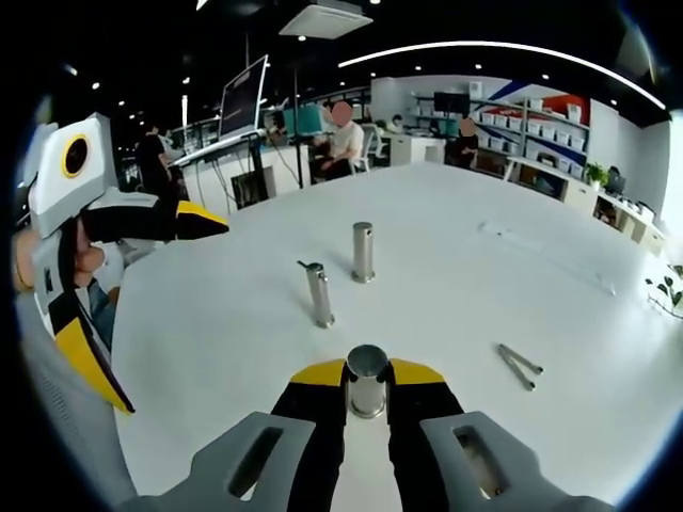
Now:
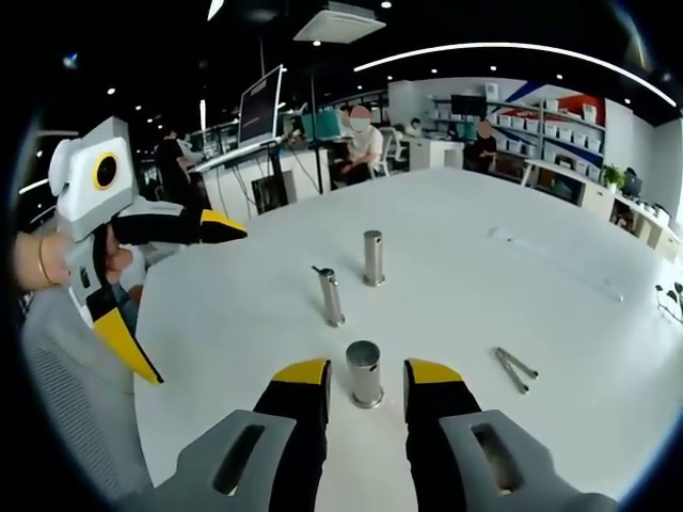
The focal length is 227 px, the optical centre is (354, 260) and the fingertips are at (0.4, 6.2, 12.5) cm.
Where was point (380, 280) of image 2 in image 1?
[370, 276]
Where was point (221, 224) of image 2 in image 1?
[199, 216]
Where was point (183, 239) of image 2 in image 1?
[157, 234]
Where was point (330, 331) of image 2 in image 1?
[319, 332]
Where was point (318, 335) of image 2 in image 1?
[307, 337]
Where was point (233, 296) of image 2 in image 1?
[213, 295]
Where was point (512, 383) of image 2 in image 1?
[517, 380]
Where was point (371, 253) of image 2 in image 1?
[361, 246]
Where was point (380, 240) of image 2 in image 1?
[370, 232]
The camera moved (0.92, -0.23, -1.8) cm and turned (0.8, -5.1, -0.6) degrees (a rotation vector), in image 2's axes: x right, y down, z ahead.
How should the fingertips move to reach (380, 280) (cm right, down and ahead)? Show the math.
Match in image 1: (370, 276)
Lens distortion: small
Without the rotation = (370, 276) rotated by (-0.8, 5.1, 0.6) degrees = (390, 280)
Shift in x = 390 - 380 = 10 px
Pixels from centre = 390 - 354 = 36 px
Depth = (focal length * move right - pixels from centre * move ahead) / shift = (227 * 0.92 - 36 * (-1.8)) / 10 = (208.84 - (-64.8)) / 10 = 273.64 / 10 = 27.4 cm
Right of the camera = (x - centre x) * depth / focal length = (380 - 354) * 27.4 / 227 = 3.1 cm
Down from the camera = (y - centre y) * depth / focal length = (280 - 260) * 27.4 / 227 = 2.4 cm
From the fingertips = (right, down, depth) - fingertips = (3.1, 2.4, 27.4) - (0.4, 6.2, 12.5) = (2.7, -3.8, 14.9) cm
Is that point where the fingertips would close? no
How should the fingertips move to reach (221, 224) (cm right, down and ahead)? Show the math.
Match in image 1: (199, 216)
Lens distortion: too large to triangulate
Depth by eye: about 17.0 cm
Right of the camera: about -11.5 cm
Down from the camera: about -3.1 cm
From the fingertips = (right, down, depth) - fingertips = (-11.5, -3.1, 17.0) - (0.4, 6.2, 12.5) = (-11.9, -9.3, 4.5) cm
Is that point where the fingertips would close? no
